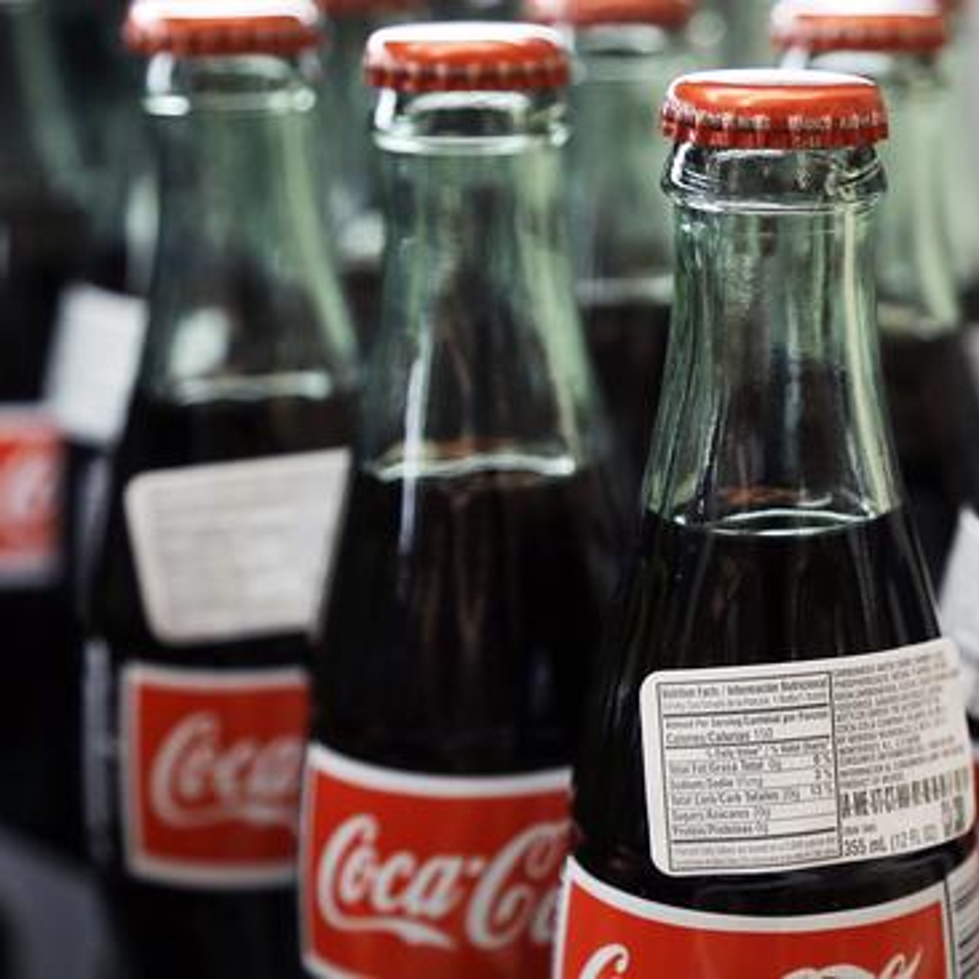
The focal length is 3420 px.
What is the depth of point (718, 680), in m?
0.50
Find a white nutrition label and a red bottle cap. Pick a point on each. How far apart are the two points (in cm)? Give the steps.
White nutrition label: at (806, 760), depth ≈ 50.2 cm
Red bottle cap: at (774, 111), depth ≈ 48.9 cm
Offset across the image ≈ 9.4 cm
Depth offset = 50.2 − 48.9 = 1.3 cm
Distance = √(offset across the image² + depth offset²) = √(9.4² + 1.3²) = 9.5 cm
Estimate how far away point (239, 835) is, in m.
0.64
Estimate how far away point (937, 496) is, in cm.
66.1
